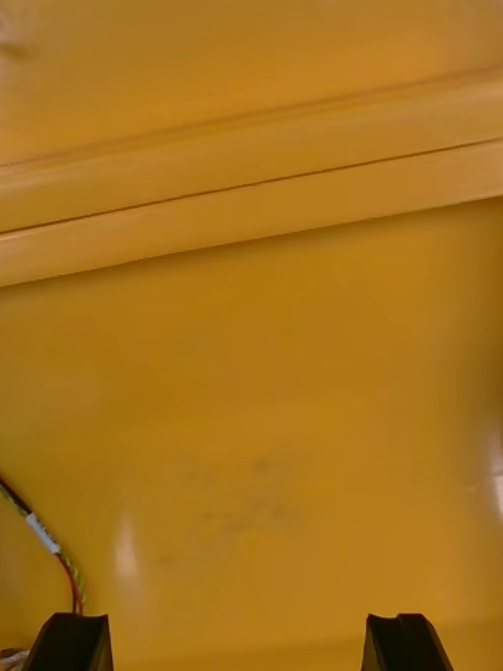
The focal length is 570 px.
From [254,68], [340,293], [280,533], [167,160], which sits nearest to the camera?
[167,160]

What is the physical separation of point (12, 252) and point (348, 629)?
255mm

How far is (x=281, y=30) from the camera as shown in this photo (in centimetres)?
20.5

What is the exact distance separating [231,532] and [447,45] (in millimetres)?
227

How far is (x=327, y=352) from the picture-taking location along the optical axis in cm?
24.6

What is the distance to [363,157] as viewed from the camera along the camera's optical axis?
158 millimetres

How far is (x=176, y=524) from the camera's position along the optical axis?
0.274 metres

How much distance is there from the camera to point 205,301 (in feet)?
0.779

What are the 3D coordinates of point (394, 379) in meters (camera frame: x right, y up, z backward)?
(0.062, -0.019, -0.250)

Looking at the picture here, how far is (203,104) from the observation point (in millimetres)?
212

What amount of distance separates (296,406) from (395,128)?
0.133 metres

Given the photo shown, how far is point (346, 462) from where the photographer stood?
0.264m

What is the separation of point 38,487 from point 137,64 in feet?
0.626

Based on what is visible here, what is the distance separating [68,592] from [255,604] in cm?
9.8

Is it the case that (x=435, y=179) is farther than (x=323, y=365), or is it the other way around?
(x=323, y=365)

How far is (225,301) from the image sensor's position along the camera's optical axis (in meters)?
0.238

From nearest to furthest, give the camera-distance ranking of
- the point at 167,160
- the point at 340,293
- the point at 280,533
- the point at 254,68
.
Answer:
1. the point at 167,160
2. the point at 254,68
3. the point at 340,293
4. the point at 280,533

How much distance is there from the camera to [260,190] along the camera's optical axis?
16.1 cm

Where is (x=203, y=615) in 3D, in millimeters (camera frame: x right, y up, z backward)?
(-25, -148, -294)

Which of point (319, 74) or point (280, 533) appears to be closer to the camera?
point (319, 74)

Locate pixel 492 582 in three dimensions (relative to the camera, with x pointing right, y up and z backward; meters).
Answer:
(0.124, -0.127, -0.289)

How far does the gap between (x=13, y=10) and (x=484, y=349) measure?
22.5cm

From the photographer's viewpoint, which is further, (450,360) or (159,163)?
(450,360)
